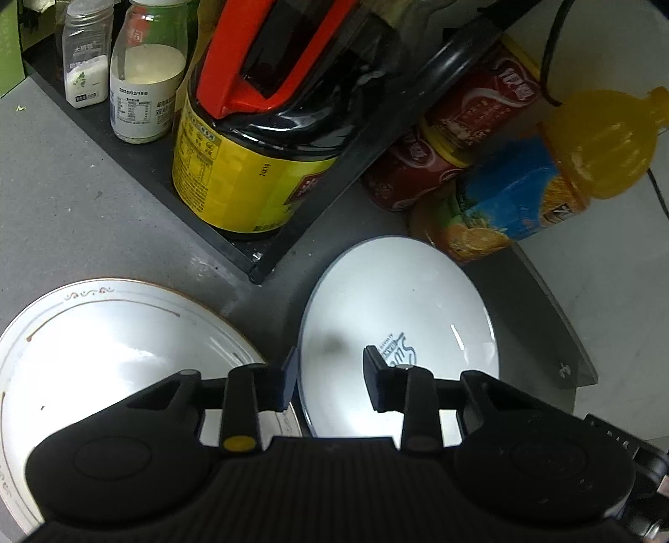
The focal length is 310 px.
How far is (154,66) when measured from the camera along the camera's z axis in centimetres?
13.8

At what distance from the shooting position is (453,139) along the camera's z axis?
215 millimetres

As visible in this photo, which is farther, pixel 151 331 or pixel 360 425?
pixel 360 425

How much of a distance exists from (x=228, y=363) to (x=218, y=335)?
0.02m

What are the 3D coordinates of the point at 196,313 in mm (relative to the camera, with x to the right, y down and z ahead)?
(-75, 20, 160)

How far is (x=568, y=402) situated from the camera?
16.11 inches

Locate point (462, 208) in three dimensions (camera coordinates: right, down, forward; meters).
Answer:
(0.108, -0.058, 0.240)

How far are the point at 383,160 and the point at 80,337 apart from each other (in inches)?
10.58

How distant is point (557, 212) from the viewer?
0.610 ft

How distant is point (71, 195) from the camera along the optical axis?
0.16 metres

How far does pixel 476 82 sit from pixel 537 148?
6.4 centimetres

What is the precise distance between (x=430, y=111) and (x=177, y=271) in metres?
0.22

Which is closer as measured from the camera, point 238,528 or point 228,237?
point 238,528

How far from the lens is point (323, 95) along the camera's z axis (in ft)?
0.38

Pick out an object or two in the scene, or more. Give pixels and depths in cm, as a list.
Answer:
- larger gold-trimmed plate [105,355]: 14.0 cm
- soy sauce jug [251,167]: 13.4 cm

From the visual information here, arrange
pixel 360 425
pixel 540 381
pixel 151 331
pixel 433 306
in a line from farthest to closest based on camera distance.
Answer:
pixel 540 381 → pixel 433 306 → pixel 360 425 → pixel 151 331

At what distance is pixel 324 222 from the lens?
25.9cm

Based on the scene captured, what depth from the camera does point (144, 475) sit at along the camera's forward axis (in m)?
0.04
